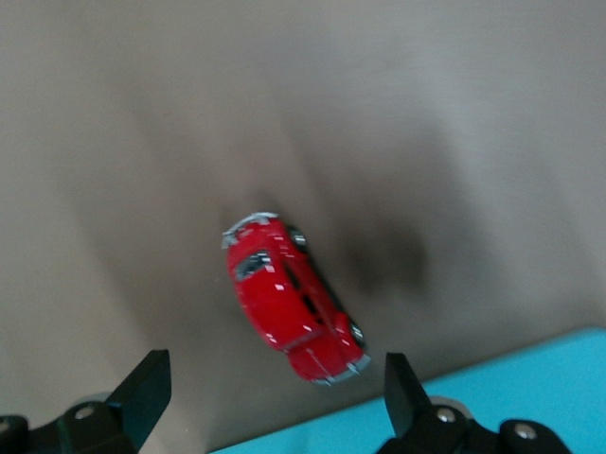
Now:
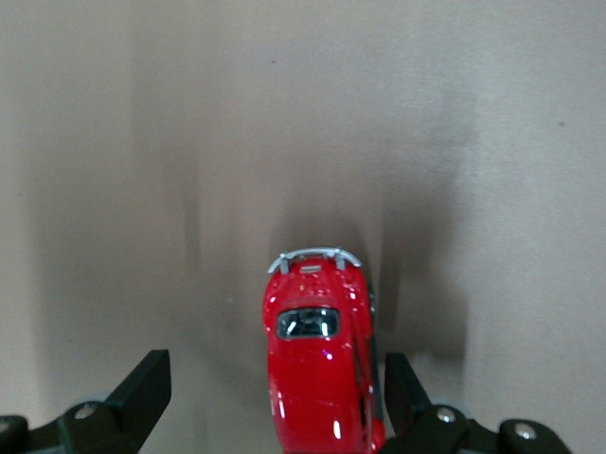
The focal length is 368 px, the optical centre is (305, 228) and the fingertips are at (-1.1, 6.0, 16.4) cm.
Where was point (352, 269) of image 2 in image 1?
[273, 220]
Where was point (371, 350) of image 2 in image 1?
[309, 267]
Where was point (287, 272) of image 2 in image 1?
[235, 242]
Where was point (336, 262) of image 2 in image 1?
[260, 221]
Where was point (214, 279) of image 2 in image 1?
[198, 269]
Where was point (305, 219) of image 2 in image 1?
[233, 204]
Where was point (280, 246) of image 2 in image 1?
[225, 228]
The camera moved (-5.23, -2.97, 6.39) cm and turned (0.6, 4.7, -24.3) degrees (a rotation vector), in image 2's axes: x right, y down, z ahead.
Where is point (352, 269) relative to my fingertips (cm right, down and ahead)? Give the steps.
Match in image 1: (273, 220)
Lens distortion: small
Without the rotation = (273, 220) rotated by (-0.6, -4.7, 24.3) degrees = (249, 205)
Parallax in x = 249 − 352 = -103 px
Pixels from centre = 249 − 305 = -56 px
Depth = (focal length × move right − pixels from centre × move ahead) / parallax = (368 × (-5.23) − (-56) × 6.39) / (-103) = (-1924.64 − (-357.84)) / (-103) = -1566.8 / (-103) = 15.2 cm
Right of the camera = (x − centre x) × depth / focal length = (352 − 305) × 15.2 / 368 = 1.9 cm
Down from the camera = (y − centre y) × depth / focal length = (269 − 228) × 15.2 / 368 = 1.7 cm
From the fingertips = (right, down, depth) − fingertips = (1.9, 1.7, 15.2) − (-1.1, 6.0, 16.4) = (3.0, -4.3, -1.2) cm
Between the fingers? no
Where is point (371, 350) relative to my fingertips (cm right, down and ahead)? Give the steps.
Match in image 1: (309, 267)
Lens distortion: small
Without the rotation = (309, 267) rotated by (-0.6, -4.7, 24.3) degrees = (262, 263)
Parallax in x = 262 − 371 = -109 px
Pixels from centre = 262 − 305 = -43 px
Depth = (focal length × move right − pixels from centre × move ahead) / parallax = (368 × (-5.23) − (-43) × 6.39) / (-109) = (-1924.64 − (-274.77)) / (-109) = -1649.87 / (-109) = 15.1 cm
Right of the camera = (x − centre x) × depth / focal length = (371 − 305) × 15.1 / 368 = 2.7 cm
Down from the camera = (y − centre y) × depth / focal length = (350 − 228) × 15.1 / 368 = 5.0 cm
From the fingertips = (right, down, depth) − fingertips = (2.7, 5.0, 15.1) − (-1.1, 6.0, 16.4) = (3.8, -1.0, -1.3) cm
Between the fingers? maybe
